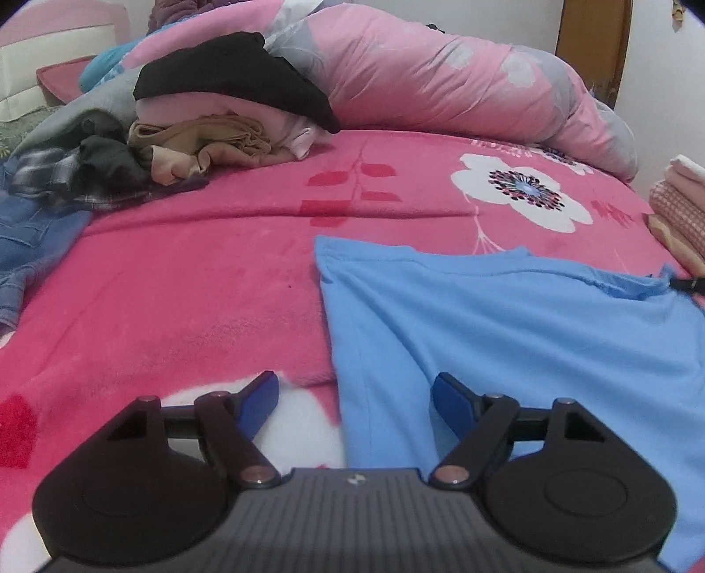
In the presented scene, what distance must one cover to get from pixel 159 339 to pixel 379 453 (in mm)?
127

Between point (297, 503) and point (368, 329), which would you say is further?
point (368, 329)

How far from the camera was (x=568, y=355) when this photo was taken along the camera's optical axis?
0.526 feet

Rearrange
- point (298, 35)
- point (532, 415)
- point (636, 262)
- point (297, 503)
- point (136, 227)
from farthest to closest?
point (298, 35), point (636, 262), point (136, 227), point (532, 415), point (297, 503)

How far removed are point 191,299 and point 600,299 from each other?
0.942 feet

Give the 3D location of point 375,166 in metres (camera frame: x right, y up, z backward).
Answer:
(0.026, 0.176, -0.406)

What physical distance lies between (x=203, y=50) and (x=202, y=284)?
320 mm

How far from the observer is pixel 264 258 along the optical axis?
23.7cm

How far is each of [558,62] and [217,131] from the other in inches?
32.17

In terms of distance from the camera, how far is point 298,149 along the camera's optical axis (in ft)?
1.31

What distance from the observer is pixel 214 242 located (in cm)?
24.9

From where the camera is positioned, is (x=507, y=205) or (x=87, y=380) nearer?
(x=87, y=380)

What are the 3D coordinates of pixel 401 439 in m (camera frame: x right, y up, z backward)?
(0.019, -0.057, -0.128)

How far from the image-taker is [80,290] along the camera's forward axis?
0.608 ft

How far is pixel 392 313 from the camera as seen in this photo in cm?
17.8

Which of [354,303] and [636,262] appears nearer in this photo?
[354,303]

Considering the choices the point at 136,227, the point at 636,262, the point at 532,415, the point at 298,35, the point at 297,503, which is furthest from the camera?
the point at 298,35

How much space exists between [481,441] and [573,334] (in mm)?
143

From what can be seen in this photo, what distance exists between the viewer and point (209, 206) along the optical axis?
28.9cm

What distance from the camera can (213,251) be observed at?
0.778 feet

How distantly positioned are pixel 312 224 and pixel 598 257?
1.089 ft

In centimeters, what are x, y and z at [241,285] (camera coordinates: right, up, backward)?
(-7.5, 1.0, -20.9)

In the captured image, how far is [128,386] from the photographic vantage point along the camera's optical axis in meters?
0.13
